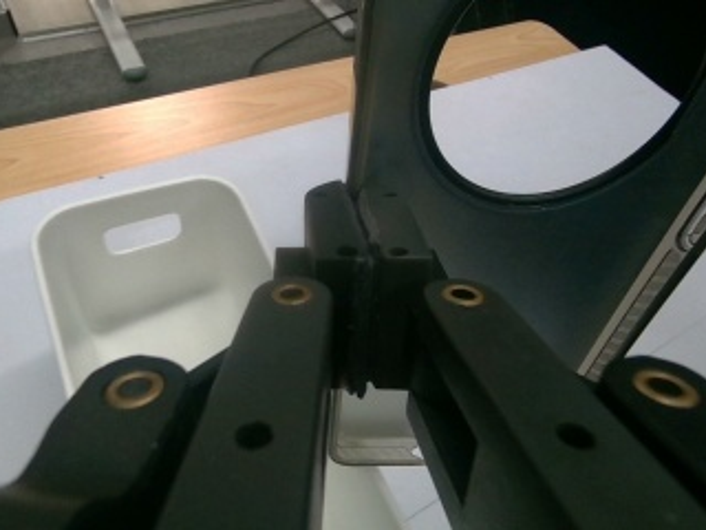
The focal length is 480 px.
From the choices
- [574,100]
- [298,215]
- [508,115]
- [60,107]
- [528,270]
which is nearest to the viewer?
[528,270]

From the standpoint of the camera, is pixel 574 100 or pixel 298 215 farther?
pixel 574 100

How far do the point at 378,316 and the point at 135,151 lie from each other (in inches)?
14.57

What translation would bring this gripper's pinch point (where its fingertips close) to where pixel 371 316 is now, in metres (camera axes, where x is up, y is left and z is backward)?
(-0.014, -0.007, 0.019)

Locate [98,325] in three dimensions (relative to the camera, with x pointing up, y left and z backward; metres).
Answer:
(-0.036, 0.149, -0.269)

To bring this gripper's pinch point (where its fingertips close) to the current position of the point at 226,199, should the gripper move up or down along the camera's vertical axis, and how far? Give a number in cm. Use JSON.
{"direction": "up", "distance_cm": 2.9}

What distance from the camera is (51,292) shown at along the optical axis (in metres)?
0.196

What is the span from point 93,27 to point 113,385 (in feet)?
5.728

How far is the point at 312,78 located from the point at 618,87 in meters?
0.348

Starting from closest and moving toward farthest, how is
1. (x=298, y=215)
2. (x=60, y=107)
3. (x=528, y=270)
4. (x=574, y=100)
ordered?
(x=528, y=270), (x=298, y=215), (x=574, y=100), (x=60, y=107)

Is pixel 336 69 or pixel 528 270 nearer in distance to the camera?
pixel 528 270

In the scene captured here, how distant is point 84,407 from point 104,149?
15.25 inches

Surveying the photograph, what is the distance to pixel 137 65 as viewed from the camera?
1330mm

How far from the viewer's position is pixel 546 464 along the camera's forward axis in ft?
0.167

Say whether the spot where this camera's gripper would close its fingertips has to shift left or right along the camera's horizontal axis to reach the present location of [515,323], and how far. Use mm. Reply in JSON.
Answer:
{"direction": "right", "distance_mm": 27}

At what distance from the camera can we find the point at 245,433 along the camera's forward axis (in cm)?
5.5

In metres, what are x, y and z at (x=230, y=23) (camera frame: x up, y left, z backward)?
(0.819, 0.416, -1.591)

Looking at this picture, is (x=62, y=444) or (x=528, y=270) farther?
(x=528, y=270)

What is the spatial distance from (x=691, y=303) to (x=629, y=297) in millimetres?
302

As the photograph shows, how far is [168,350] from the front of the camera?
0.277 m

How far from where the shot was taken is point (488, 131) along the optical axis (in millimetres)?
465

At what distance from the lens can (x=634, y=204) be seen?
134 mm

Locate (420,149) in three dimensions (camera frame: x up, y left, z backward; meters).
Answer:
(0.028, -0.016, -0.118)

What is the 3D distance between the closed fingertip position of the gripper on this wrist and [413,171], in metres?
0.030

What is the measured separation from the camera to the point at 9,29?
1294 mm

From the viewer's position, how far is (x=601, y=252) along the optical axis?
5.70 inches

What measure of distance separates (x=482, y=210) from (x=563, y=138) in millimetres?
403
